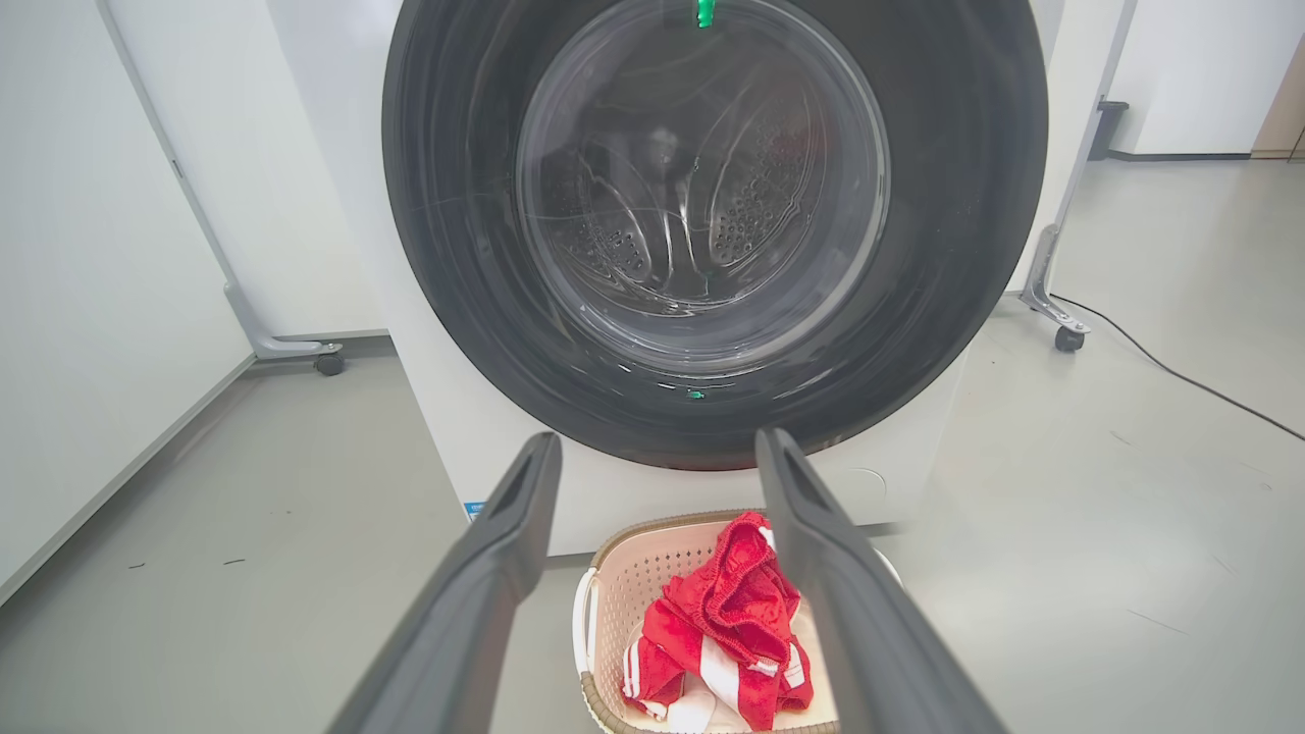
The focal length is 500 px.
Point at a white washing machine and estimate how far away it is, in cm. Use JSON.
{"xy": [690, 195], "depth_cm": 45.9}
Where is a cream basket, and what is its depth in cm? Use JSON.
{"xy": [655, 552], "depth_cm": 53.5}
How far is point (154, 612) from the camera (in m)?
0.615
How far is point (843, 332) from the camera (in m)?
0.453
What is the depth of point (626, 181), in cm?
44.9
